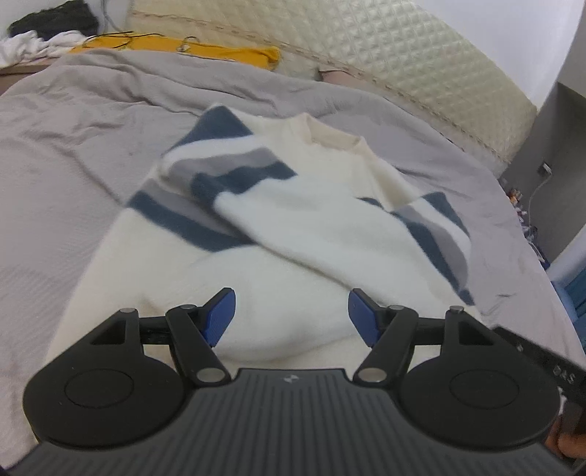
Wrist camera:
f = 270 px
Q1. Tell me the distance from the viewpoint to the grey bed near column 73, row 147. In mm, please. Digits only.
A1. 285

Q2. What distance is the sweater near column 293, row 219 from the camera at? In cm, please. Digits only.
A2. 29

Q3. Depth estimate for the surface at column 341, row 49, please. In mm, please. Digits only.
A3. 763

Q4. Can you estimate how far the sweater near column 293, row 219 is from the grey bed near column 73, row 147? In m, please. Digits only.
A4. 0.33

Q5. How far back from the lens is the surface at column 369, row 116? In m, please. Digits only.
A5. 0.63

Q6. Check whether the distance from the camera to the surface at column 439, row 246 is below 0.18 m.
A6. No.

